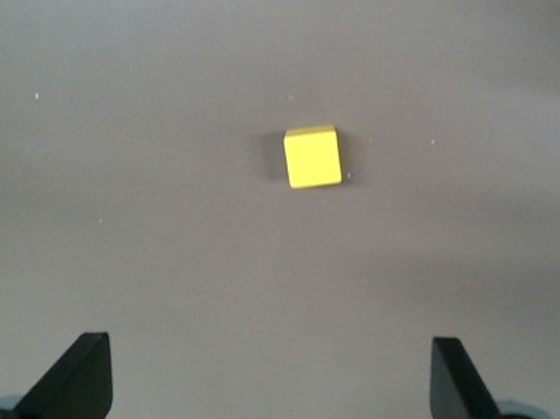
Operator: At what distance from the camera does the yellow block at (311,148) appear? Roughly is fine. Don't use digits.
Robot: Twenty inches
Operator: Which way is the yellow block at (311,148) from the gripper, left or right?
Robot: Right
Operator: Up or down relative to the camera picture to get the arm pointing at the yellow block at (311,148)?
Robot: Up
